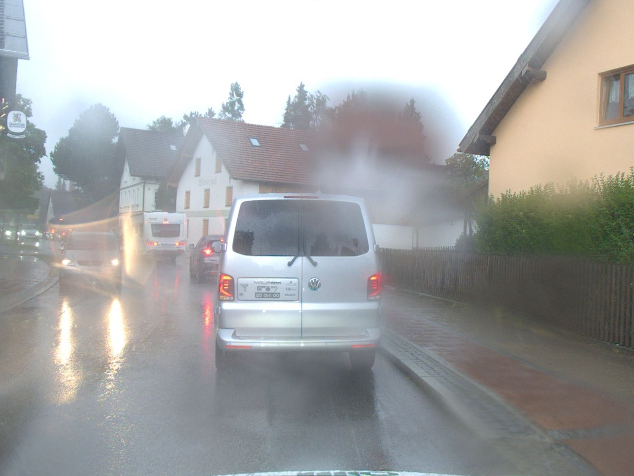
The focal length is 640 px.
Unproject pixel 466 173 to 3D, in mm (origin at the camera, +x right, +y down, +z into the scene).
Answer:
(8830, -3635, 37661)

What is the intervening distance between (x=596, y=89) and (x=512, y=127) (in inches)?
107

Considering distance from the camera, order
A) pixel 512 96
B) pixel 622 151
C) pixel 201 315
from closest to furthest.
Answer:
pixel 201 315
pixel 622 151
pixel 512 96

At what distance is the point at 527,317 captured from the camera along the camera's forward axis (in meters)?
10.8

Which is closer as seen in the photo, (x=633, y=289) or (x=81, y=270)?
(x=633, y=289)

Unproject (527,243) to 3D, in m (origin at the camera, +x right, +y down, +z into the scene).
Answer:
(3.61, 0.09, 10.99)

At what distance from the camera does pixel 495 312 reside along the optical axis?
1182 centimetres

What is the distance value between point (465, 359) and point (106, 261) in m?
15.2

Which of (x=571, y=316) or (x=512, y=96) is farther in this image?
(x=512, y=96)

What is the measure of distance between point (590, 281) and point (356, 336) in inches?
165

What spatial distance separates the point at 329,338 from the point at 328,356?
17 cm

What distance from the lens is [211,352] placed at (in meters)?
6.38

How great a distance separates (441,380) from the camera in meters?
6.49

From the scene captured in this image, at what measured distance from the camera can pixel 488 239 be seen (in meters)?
12.4

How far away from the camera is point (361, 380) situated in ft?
21.7

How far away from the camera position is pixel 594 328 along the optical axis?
9.06 meters

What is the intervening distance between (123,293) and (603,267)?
14.6m

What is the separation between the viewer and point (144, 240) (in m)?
33.4

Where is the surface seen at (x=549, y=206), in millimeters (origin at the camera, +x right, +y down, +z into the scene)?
(3683, -469, 10163)

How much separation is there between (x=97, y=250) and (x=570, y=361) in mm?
15273

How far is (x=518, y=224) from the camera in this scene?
11085 millimetres

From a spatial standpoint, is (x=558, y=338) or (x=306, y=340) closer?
(x=306, y=340)

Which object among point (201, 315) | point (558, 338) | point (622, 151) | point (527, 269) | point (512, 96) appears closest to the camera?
point (201, 315)
